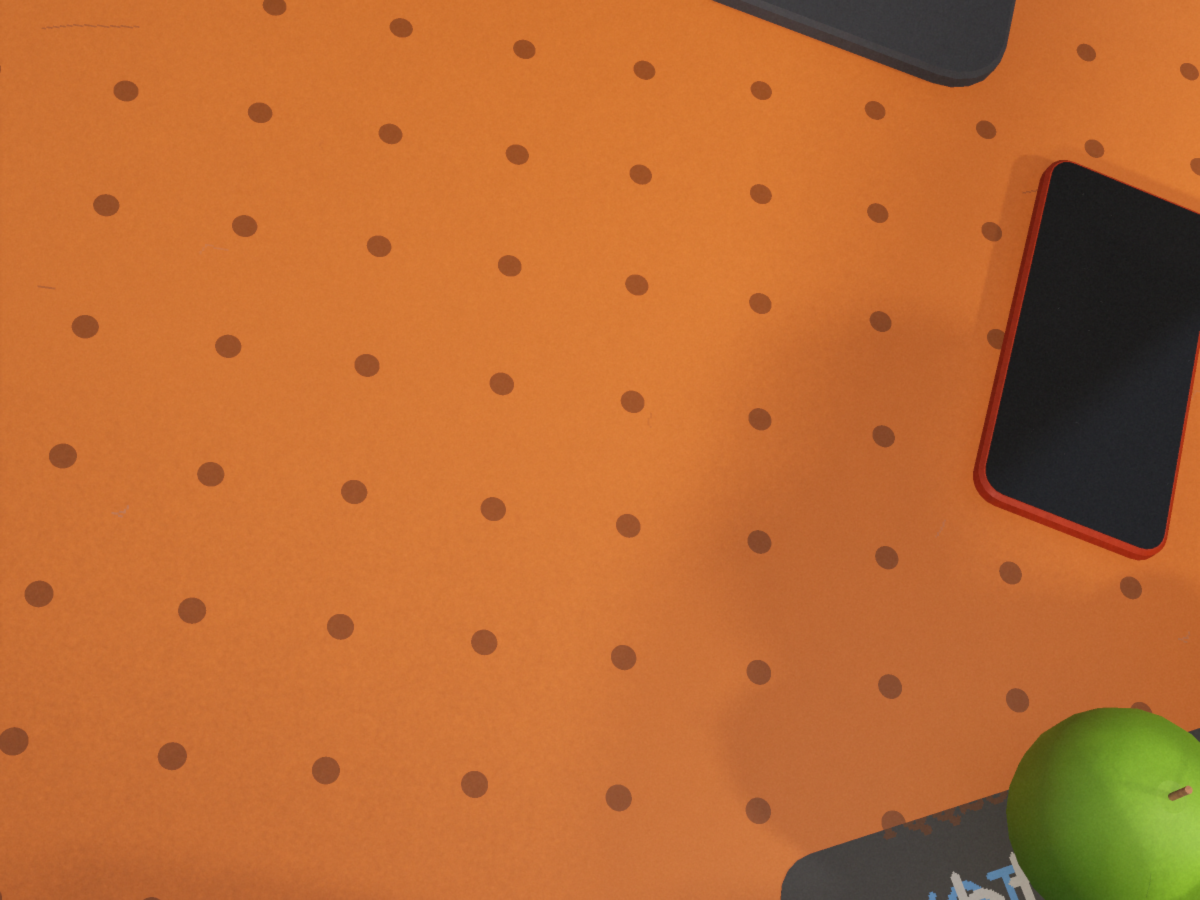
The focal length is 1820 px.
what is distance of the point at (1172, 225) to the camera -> About 28.6 inches.
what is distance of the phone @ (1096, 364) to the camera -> Roughly 27.2 inches.
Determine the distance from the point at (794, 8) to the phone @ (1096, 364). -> roughly 7.2 inches
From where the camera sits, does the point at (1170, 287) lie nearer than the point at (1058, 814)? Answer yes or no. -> no
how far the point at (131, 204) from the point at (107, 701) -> They're about 7.0 inches apart.
